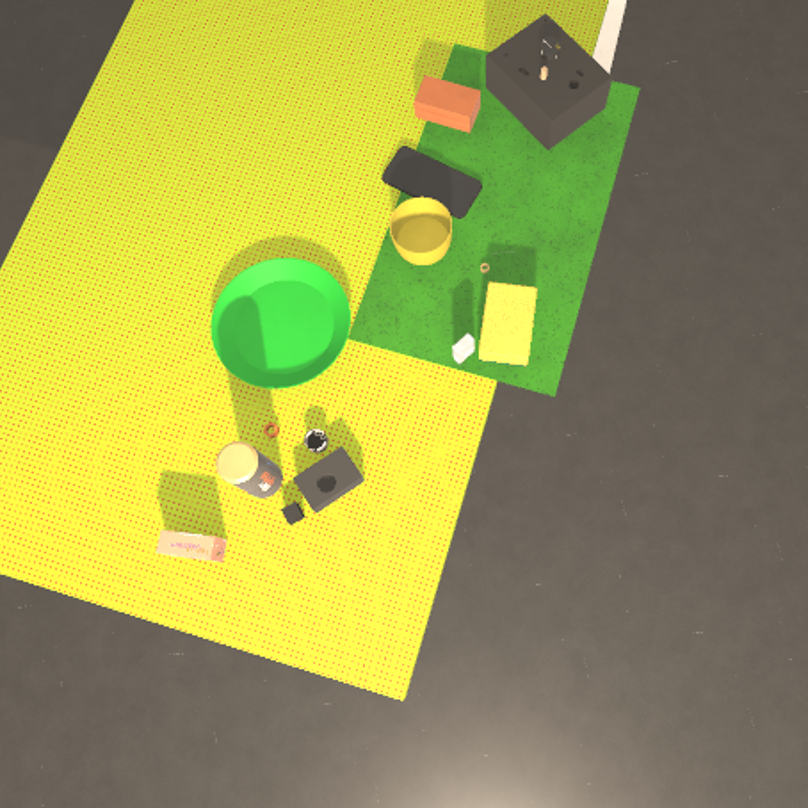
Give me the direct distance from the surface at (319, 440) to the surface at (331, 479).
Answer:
6.2 cm
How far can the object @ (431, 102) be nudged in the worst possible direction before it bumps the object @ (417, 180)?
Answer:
5.8 cm
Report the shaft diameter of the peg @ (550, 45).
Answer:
3.2 cm
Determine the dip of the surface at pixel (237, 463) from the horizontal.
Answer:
0 deg
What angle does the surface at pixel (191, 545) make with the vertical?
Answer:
89 deg
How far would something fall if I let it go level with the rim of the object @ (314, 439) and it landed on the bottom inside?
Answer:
1.7 cm
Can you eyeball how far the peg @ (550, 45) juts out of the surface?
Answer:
1.4 cm
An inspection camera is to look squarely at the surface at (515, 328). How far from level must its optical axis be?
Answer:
90 deg
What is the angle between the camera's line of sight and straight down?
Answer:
16 deg
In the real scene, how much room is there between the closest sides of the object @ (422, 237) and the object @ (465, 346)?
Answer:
13.6 cm
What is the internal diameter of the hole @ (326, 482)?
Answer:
2.7 cm
